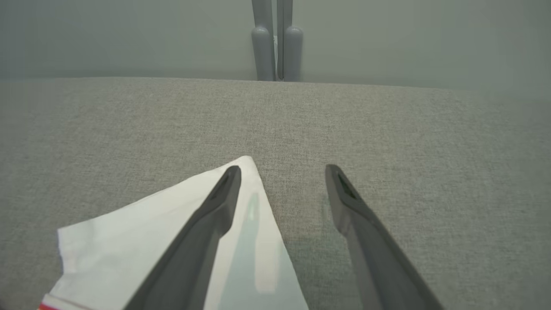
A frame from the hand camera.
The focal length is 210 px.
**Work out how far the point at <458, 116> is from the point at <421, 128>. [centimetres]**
~4.9 cm

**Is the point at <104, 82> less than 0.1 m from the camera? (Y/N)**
N

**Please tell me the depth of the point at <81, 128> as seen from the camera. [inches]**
~7.4 in

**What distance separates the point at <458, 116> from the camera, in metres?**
~0.207 m

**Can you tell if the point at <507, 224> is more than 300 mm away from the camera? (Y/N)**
N

